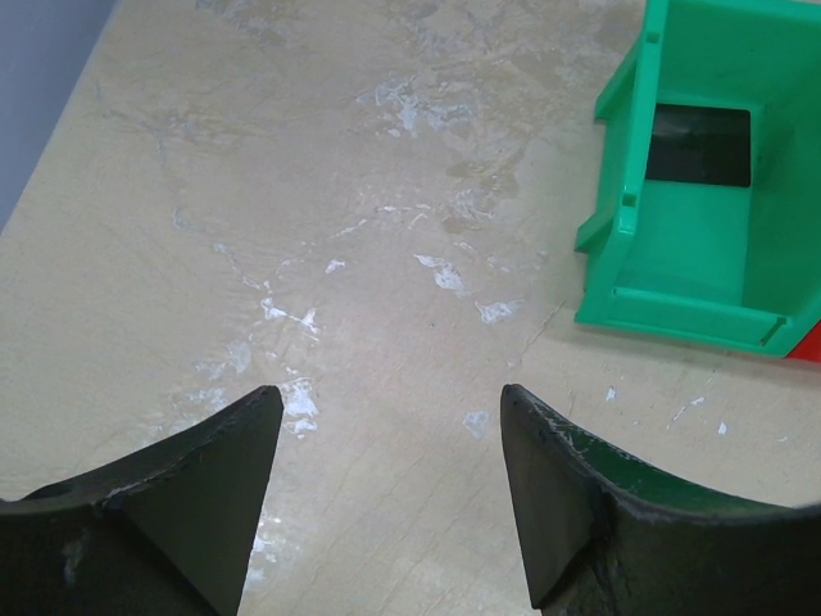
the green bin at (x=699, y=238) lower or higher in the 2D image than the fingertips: Higher.
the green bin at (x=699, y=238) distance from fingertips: 0.266 m.
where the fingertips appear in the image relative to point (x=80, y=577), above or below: Above.
